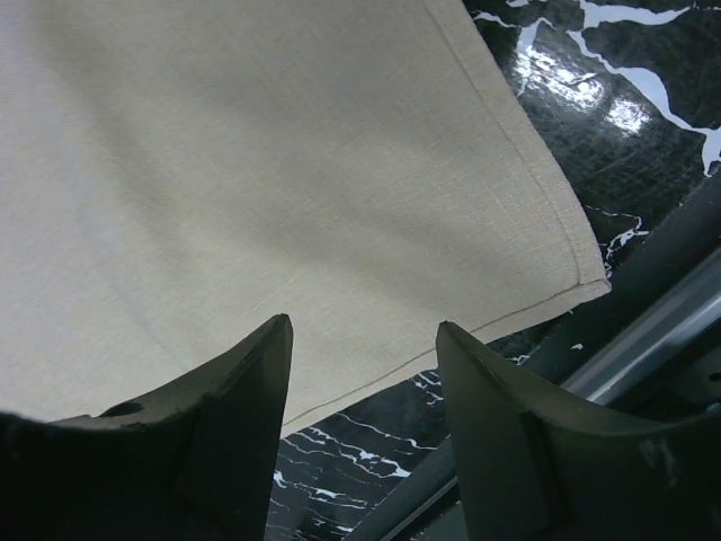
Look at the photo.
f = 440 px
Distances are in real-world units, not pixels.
dist the point at (171, 158) to the point at (603, 144) = 6.7 inches
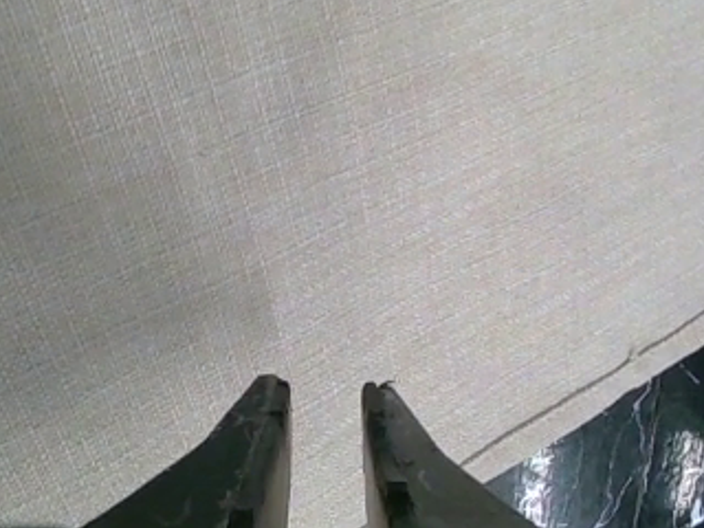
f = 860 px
dist the point at (287, 267) to the point at (93, 370) = 1.7 inches
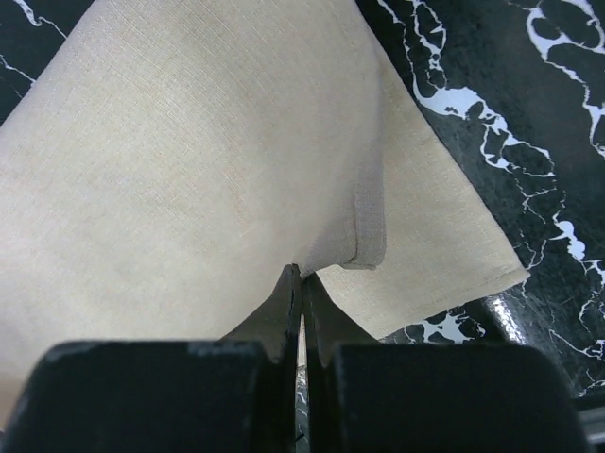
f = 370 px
dist the point at (250, 17) to the point at (373, 293) = 6.9 inches
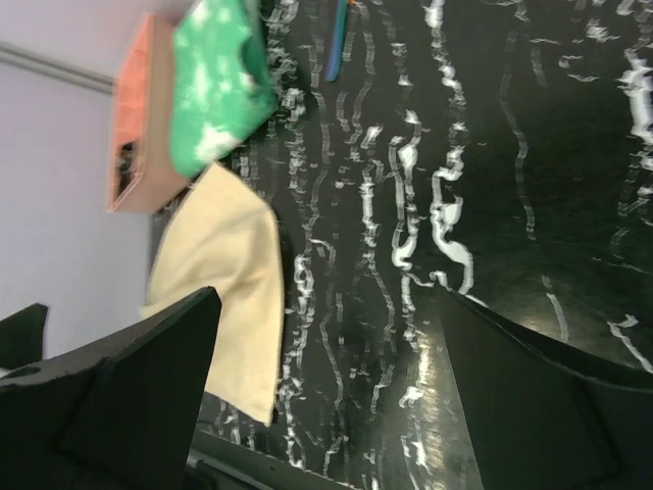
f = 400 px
dist the point at (416, 147) to the point at (267, 291) = 8.8 inches
